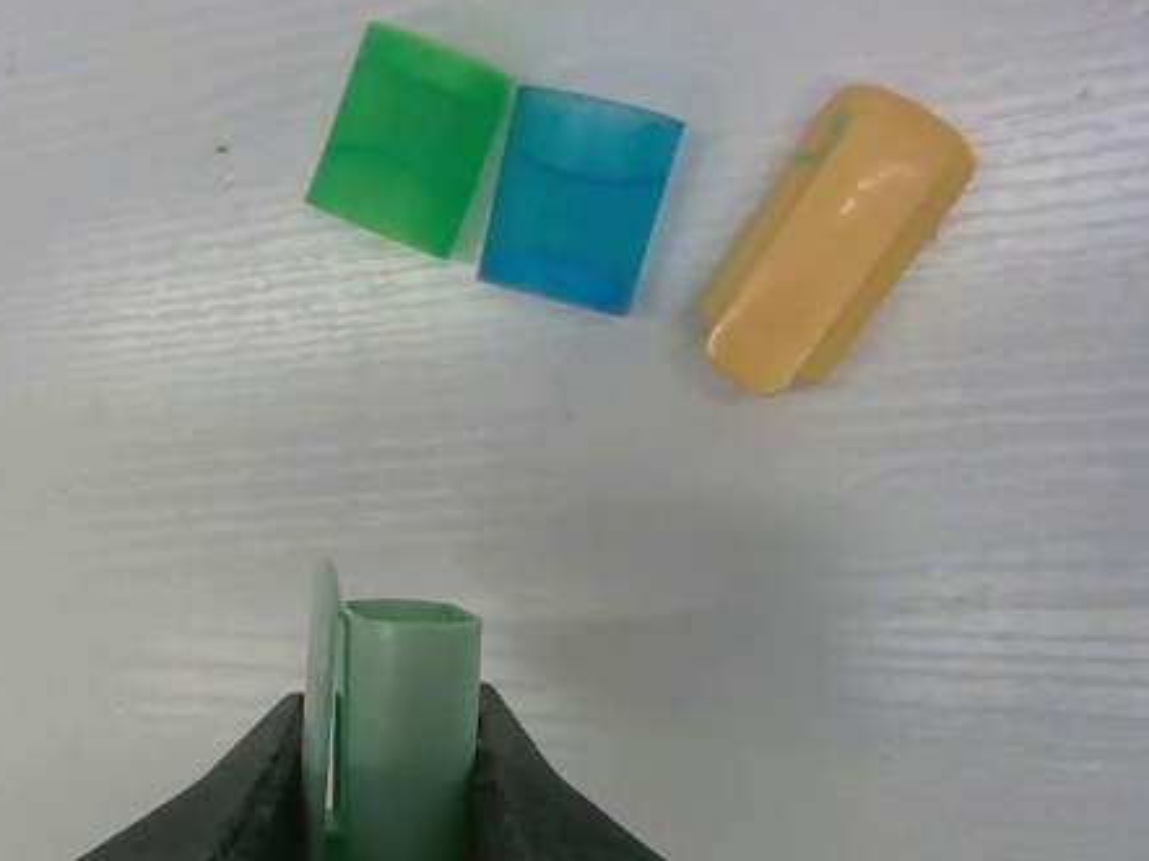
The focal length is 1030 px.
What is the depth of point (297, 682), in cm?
20.7
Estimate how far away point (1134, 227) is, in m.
0.149
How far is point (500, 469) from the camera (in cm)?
18.5
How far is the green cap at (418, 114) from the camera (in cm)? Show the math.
True span: about 3.0 cm
Opposite edges: (376, 231), (444, 45)
Span in pixels = sqrt((444 - 376)^2 + (231 - 45)^2) = 198 px
Depth = focal length * true span / span in pixels = 1030 * 3.0 / 198 = 15.6 cm
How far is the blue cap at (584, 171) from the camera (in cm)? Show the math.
True span: about 3.0 cm
Opposite edges: (553, 298), (602, 99)
Span in pixels = sqrt((602 - 553)^2 + (298 - 99)^2) = 205 px
Depth = focal length * true span / span in pixels = 1030 * 3.0 / 205 = 15.1 cm
